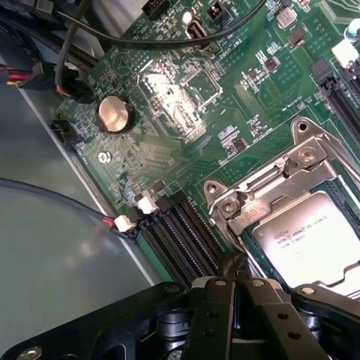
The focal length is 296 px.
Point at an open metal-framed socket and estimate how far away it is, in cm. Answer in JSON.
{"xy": [264, 182], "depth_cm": 14.5}
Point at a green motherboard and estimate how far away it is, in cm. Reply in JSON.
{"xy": [172, 98], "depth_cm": 15.8}
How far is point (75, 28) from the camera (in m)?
0.14
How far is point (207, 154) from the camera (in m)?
0.16
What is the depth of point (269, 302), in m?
0.10
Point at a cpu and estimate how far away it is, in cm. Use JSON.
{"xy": [310, 236], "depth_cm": 14.1}
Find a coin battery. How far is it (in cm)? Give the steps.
Pixel: (114, 113)
Edges: (106, 97), (122, 129)
Apparent size = sqrt((122 - 106)^2 + (129 - 97)^2) = 36 px
Real size ≈ 2.0 cm
Distance from the camera = focal length * real size / apparent size = 296 * 2.0 / 36 = 16.4 cm
